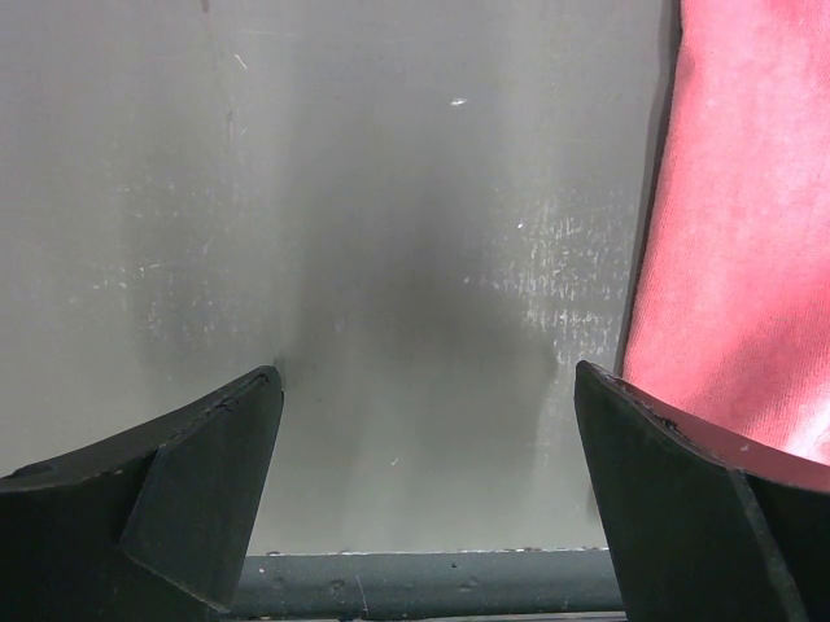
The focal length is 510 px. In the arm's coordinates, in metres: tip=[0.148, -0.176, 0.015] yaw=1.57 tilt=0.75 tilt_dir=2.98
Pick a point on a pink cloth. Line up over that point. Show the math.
Pink cloth: pixel (730, 336)
Where the gripper would land: (421, 370)
Gap right in the picture: about 0.094 m
Gap up in the picture: about 0.011 m
Picture right, in the arm's axes = (cos(yaw), sin(yaw)) = (cos(1.57), sin(1.57)) = (0.001, 1.000)
Picture up, in the arm's axes = (-sin(yaw), cos(yaw)) = (-1.000, 0.001)
Move = gap right * picture right + gap up * picture up = 0.094 * (0.001, 1.000) + 0.011 * (-1.000, 0.001) = (-0.011, 0.094) m
Target = tip + move = (0.148, -0.176) + (-0.011, 0.094) = (0.137, -0.082) m
Distance to move = sqrt((-0.011)^2 + 0.094^2) = 0.095 m
Lined up to begin with (within 0.02 m)? 0.095 >= 0.02, so no
